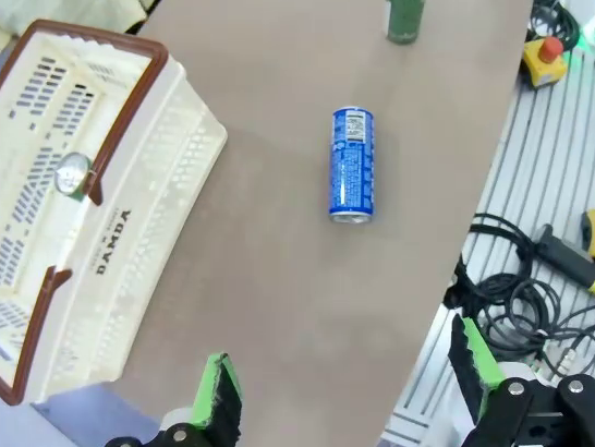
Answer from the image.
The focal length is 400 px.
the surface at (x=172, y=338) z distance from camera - 483 millimeters
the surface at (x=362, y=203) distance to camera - 413 millimeters
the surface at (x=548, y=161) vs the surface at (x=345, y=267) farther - the surface at (x=548, y=161)
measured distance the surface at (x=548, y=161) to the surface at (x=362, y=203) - 395 millimeters
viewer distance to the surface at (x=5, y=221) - 437 millimeters
